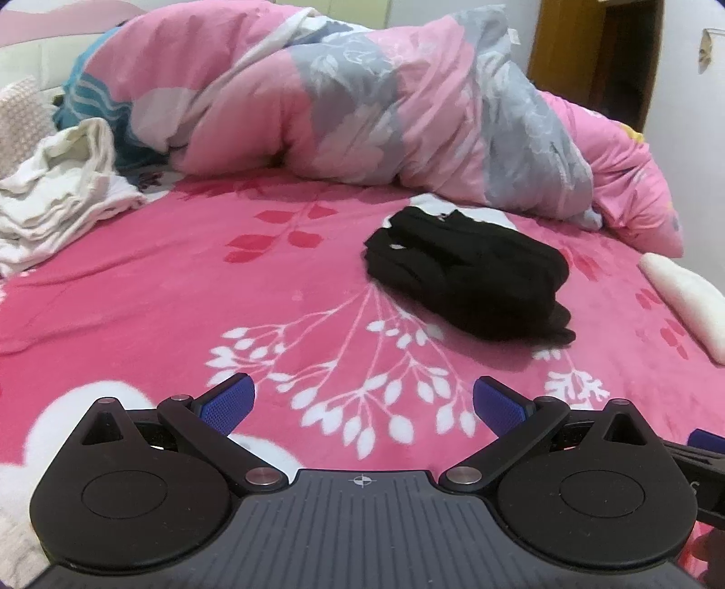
Quick one: depth of the pink fleece floral blanket at (181,290)?

26.6 cm

What depth would a depth sensor at the camera report for the bunched duvet at (363,118)?

41.9 cm

Of point (175,273) and the black garment at (467,277), which has the smaller depth?

the black garment at (467,277)

Give the 3D distance separating the bunched duvet at (363,118) and the pink fleece floral blanket at (181,290).

32.5 cm

